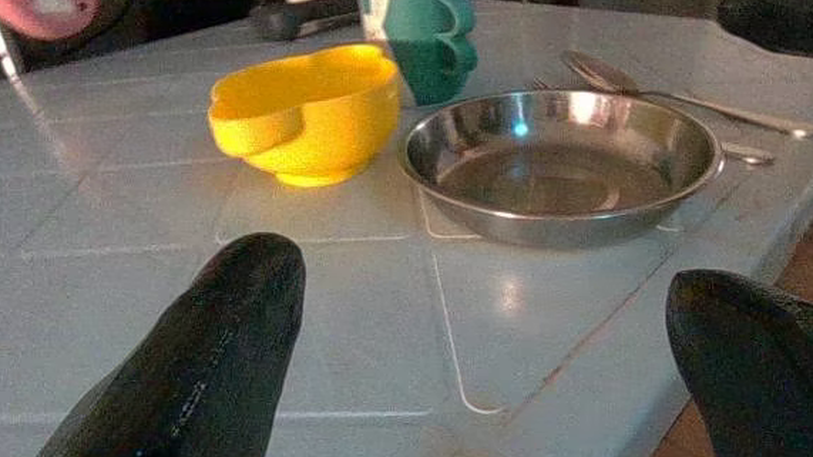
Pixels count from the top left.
Input: What does the yellow bowl seen at x=308, y=118 measure across, in cm?
Output: 10.3 cm
